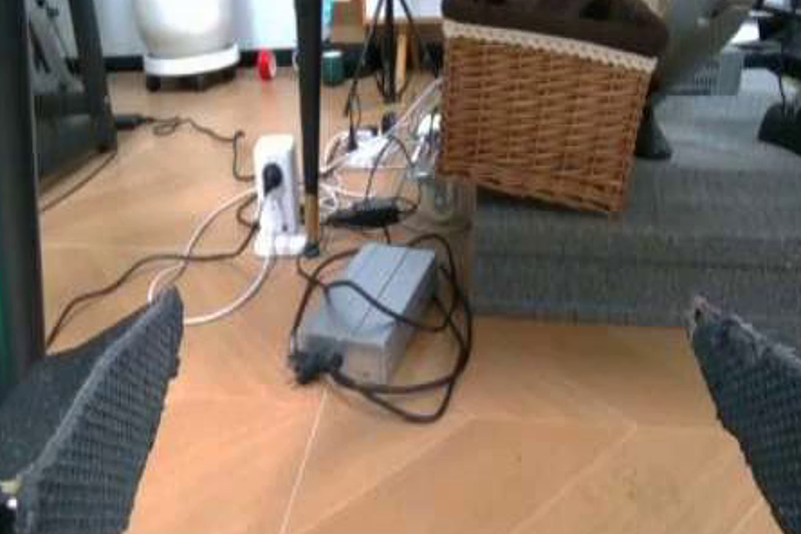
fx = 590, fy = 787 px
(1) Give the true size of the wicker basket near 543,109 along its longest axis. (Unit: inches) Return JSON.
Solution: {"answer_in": 11.1}
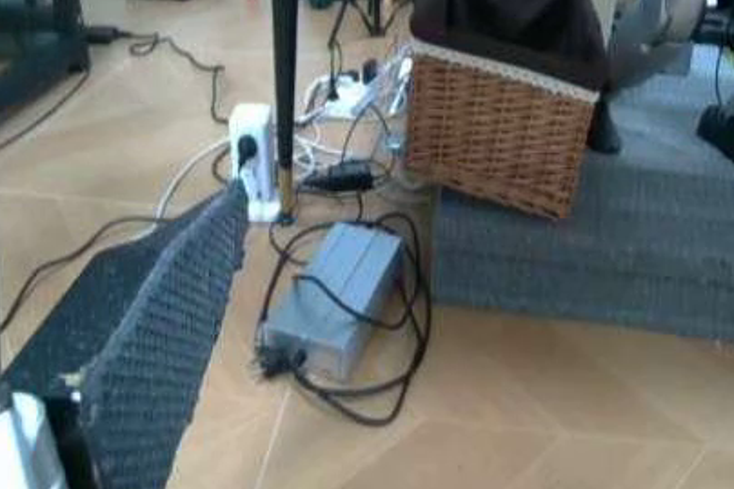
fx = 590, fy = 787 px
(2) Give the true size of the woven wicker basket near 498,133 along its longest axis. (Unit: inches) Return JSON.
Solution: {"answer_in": 11.2}
